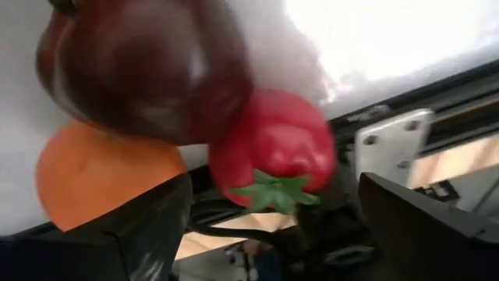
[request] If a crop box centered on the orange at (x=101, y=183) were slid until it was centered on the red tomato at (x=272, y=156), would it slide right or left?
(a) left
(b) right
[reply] b
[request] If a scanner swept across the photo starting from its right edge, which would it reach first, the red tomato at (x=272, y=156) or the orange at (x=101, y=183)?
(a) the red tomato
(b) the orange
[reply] a
